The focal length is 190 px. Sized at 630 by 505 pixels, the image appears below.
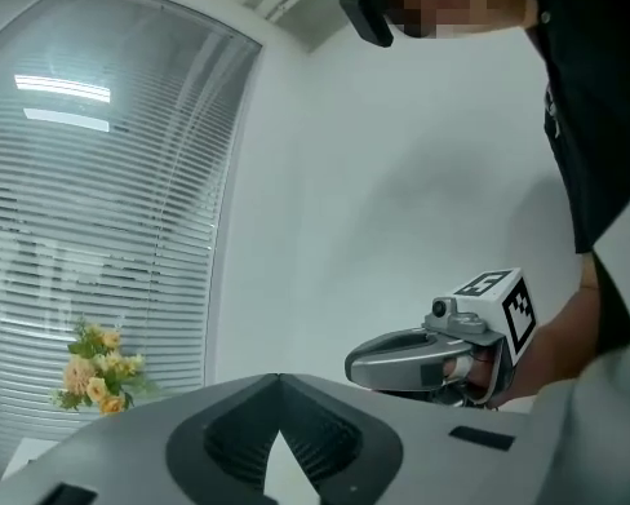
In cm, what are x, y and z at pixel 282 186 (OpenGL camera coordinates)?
(-11.4, 23.9, -68.5)

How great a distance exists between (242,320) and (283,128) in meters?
0.782

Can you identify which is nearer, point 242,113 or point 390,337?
point 390,337

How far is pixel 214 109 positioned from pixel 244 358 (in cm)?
87.5

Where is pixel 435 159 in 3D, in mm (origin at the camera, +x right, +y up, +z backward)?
(303, 235, -445)

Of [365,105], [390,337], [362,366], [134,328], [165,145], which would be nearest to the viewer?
[362,366]

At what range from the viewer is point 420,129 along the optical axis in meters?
0.485

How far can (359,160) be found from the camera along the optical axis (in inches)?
22.63

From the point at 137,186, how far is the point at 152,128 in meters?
0.200

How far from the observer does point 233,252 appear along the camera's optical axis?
55.8cm

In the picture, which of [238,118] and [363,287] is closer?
[363,287]

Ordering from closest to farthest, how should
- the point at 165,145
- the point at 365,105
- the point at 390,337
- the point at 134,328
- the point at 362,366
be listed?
the point at 362,366 < the point at 390,337 < the point at 134,328 < the point at 165,145 < the point at 365,105

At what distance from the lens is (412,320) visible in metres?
0.401

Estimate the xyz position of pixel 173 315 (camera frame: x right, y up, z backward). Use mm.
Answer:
(-366, -159, -407)

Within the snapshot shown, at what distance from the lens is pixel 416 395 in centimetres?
13.4

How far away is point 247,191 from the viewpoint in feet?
2.044

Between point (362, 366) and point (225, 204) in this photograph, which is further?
point (225, 204)

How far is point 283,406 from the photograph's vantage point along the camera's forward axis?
0.279ft

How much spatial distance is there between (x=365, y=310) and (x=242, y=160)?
62.1cm

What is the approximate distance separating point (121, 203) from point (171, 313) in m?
0.316

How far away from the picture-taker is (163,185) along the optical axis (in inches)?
17.02

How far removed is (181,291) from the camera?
43.4cm

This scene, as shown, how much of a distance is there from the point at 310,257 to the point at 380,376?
452 millimetres
